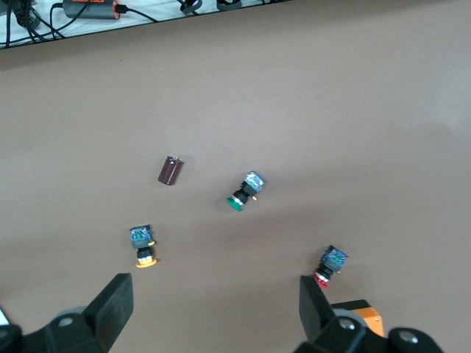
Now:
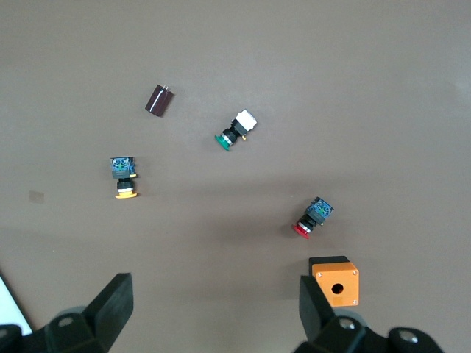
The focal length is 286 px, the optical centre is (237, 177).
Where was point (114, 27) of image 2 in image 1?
[122, 107]
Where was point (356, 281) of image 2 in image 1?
[379, 328]
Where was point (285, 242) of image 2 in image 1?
hidden
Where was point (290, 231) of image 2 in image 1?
hidden
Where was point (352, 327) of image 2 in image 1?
on the gripper
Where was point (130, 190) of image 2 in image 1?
[150, 257]
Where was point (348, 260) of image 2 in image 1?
[368, 305]
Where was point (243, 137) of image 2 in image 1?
[253, 197]
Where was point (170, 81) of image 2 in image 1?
[179, 150]
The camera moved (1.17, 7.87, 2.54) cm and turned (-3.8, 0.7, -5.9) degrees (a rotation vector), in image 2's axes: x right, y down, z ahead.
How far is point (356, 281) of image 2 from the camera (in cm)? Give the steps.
Same point in image 1: (379, 328)
Lens distortion: small
Corrected for the turn = (379, 328) rotated by (3.8, -0.7, 5.9) degrees = (355, 317)
Shift in y = 317 - 281 = 36 px
Pixels from centre = 317 - 177 = 140 px
Depth = (focal length * move down - pixels from centre * move ahead) / shift = (286 * 7.87 - 140 * 2.54) / 36 = (2250.82 - 355.6) / 36 = 1895.22 / 36 = 52.6 cm
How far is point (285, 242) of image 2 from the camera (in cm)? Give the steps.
Same point in image 1: hidden, so can't triangulate
Depth ~ 57.6 cm
